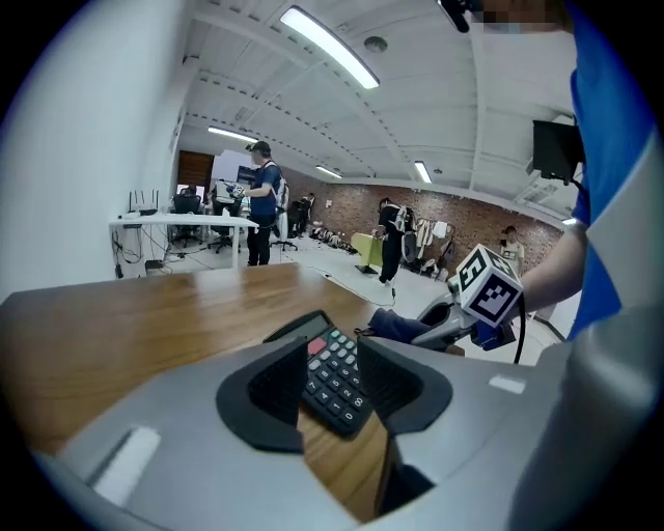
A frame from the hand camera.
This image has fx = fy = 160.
| measured depth of the surface at (449,144) | 2.2 m |
| depth of the surface at (195,239) | 2.6 m |
| the surface at (190,279) camera distance | 0.3 m |
| lens-to-surface at (385,282) distance | 2.8 m |
| the surface at (466,233) distance from lens | 3.4 m |
